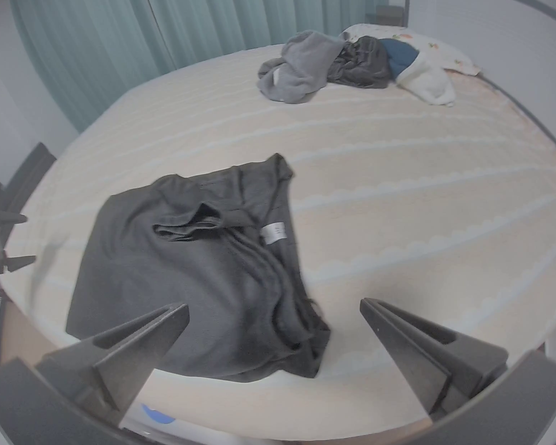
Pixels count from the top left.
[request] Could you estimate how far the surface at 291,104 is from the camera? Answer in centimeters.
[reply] About 32.2cm.
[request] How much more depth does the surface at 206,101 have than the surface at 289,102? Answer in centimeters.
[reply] About 8.3cm.
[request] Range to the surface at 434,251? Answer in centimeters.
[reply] About 14.8cm.
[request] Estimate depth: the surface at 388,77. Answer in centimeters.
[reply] About 32.7cm.
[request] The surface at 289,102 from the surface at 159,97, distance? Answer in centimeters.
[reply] About 60.2cm.
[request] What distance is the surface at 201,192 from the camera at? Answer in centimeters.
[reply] About 20.9cm.
